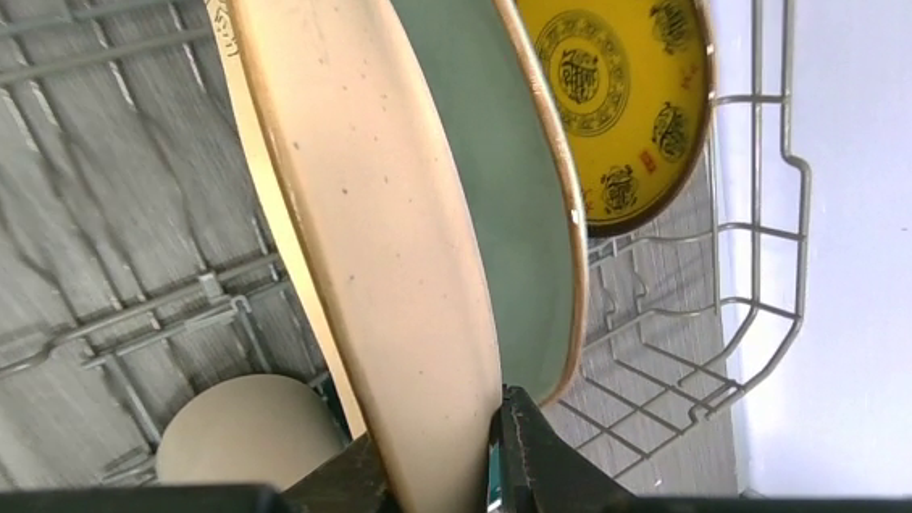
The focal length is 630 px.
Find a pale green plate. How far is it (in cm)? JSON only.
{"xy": [501, 121], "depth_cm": 15.3}
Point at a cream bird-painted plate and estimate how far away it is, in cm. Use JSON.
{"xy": [368, 181], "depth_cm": 8.2}
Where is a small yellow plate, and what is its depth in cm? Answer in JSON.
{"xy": [609, 0], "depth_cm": 25.7}
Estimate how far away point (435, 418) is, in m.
0.10
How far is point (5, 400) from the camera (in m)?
0.27
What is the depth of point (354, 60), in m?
0.08
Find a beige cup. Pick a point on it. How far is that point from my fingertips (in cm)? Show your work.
Where the fingertips would meet: at (468, 395), depth ~ 14.9 cm
Beige cup: at (254, 428), depth ~ 27.8 cm
Ahead = object depth - fingertip depth = 27.8 - 14.9 = 12.9 cm
Right of the fingertips ~ -9.7 cm
Down from the fingertips ~ 3.0 cm
Distance = sqrt(ahead**2 + right**2 + down**2) = sqrt(12.9**2 + (-9.7)**2 + 3.0**2) = 16.4 cm
